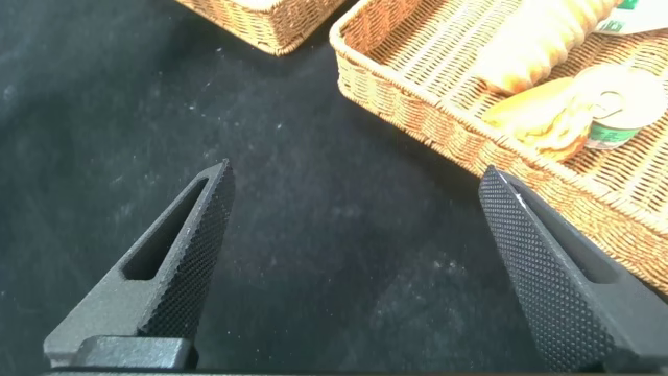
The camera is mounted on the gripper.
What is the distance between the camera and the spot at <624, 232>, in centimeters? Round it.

Around 23 centimeters

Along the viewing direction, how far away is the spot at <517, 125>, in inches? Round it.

Around 10 inches

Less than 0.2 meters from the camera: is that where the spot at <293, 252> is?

No

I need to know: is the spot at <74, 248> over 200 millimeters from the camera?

Yes

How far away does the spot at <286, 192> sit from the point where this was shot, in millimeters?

Around 334 millimeters

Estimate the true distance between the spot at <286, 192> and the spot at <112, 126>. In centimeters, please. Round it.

Around 24 centimeters

